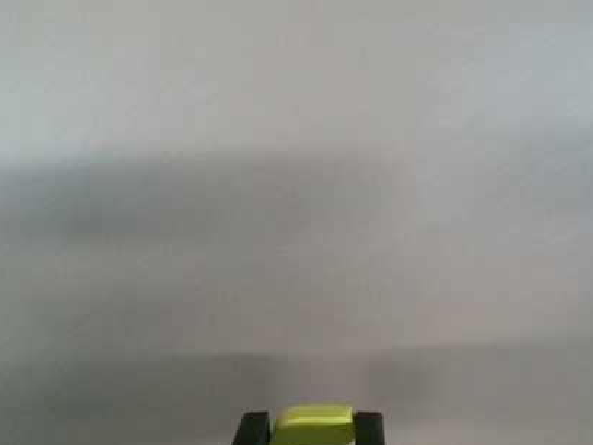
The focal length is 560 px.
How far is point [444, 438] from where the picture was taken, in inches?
8.5 in

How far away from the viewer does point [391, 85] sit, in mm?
201 mm

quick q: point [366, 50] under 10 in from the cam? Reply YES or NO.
YES

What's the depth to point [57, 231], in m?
0.227 m

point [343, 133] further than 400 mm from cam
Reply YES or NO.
NO

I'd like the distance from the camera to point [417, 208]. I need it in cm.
20.5 cm

